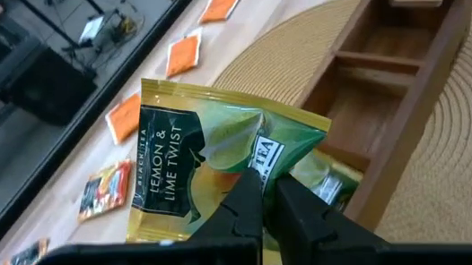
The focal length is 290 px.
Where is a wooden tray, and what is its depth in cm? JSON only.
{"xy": [373, 89], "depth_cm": 24.0}
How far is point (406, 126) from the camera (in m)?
0.185
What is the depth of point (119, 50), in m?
2.868
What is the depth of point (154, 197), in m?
0.115
